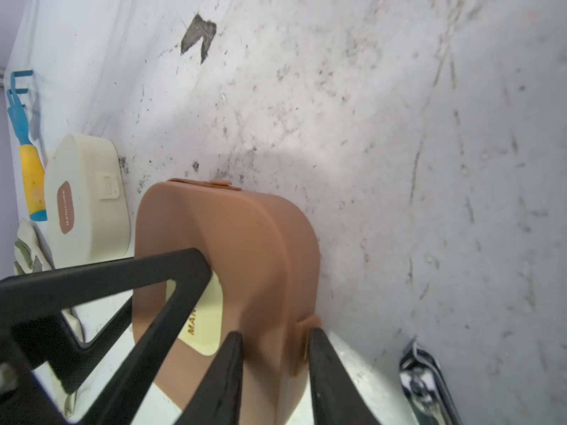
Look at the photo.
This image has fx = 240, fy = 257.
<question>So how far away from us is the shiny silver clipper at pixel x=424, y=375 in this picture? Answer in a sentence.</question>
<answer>Seen from the camera, the shiny silver clipper at pixel x=424, y=375 lies at a depth of 80 millimeters.</answer>
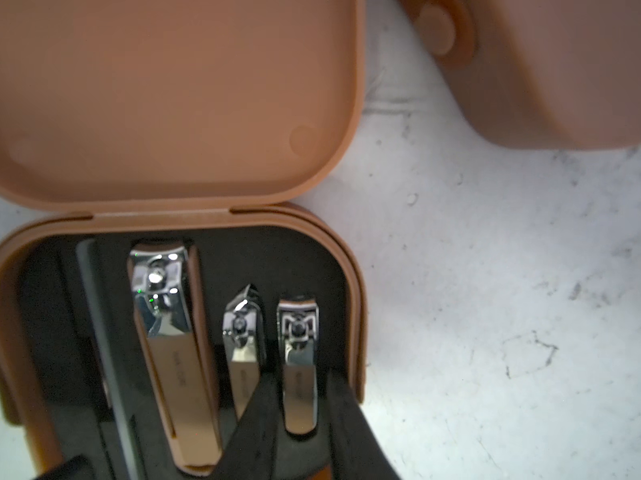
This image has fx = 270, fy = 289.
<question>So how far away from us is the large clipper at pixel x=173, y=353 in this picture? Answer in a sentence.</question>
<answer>Seen from the camera, the large clipper at pixel x=173, y=353 lies at a depth of 78 millimeters.</answer>
